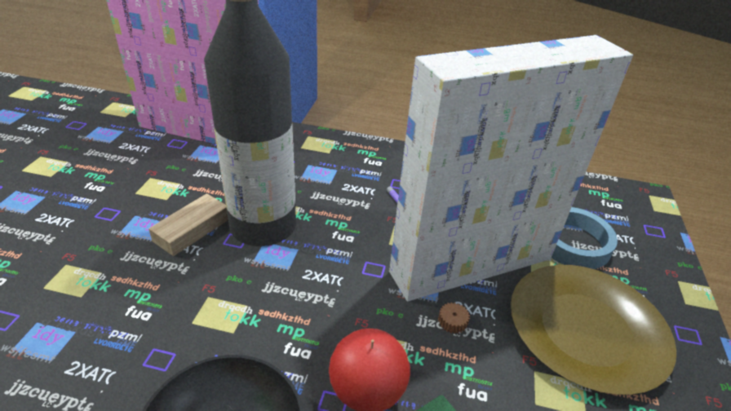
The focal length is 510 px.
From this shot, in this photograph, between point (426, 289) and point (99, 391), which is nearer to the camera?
point (99, 391)

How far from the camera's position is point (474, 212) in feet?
1.76

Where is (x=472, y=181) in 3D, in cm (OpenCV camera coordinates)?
(10.7, -2.4, 50.5)

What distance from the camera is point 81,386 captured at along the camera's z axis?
19.16 inches

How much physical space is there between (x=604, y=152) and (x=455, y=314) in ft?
6.12

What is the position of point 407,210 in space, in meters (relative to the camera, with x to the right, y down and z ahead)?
(0.044, 0.006, 0.536)

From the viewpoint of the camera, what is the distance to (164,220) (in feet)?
2.10

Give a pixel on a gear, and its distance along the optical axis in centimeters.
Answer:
(454, 318), 55.8 centimeters

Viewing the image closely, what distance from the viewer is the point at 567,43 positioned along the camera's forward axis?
49.4 centimetres

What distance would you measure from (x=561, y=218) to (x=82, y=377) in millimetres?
545

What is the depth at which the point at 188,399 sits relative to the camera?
1.541 feet

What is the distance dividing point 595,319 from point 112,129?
77.5 cm

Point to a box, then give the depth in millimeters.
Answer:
(497, 156), 497 millimeters

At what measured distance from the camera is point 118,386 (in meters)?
0.49

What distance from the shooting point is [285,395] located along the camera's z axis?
468 millimetres

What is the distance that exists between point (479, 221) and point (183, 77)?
49.5cm

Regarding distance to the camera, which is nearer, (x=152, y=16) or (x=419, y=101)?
(x=419, y=101)

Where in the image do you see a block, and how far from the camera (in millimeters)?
[188,224], 638 millimeters

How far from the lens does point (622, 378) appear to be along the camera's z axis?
513mm

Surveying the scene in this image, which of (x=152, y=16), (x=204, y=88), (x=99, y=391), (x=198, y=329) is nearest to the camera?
(x=99, y=391)
